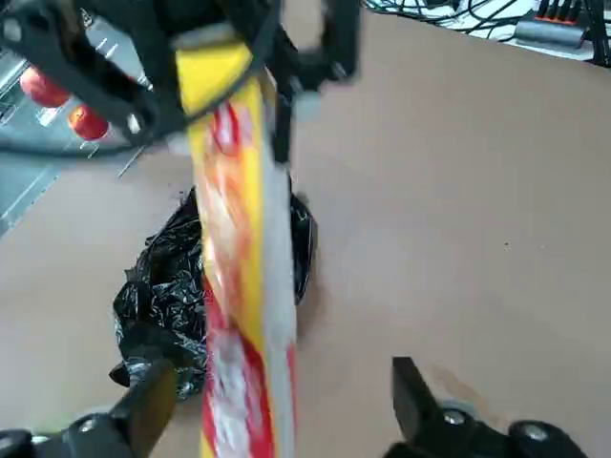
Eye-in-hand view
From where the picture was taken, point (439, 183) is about twenty-one inches away.
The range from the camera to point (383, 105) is twenty-five inches.
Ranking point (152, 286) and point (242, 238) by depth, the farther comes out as point (152, 286).
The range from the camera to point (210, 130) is seven inches.
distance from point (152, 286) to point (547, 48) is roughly thirty inches
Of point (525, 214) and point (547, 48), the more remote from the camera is point (547, 48).
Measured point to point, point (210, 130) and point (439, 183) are seventeen inches apart.
